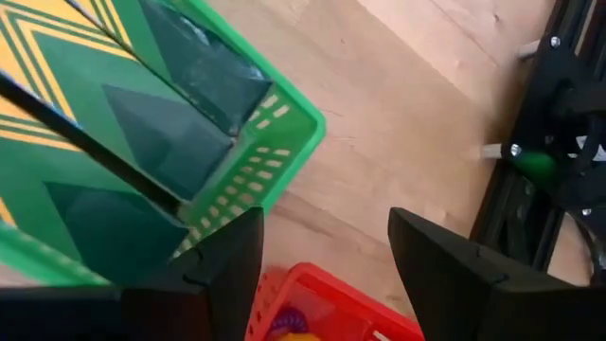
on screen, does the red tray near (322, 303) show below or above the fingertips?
below
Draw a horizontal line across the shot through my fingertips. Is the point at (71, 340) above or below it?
below
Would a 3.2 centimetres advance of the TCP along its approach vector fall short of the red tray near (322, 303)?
yes
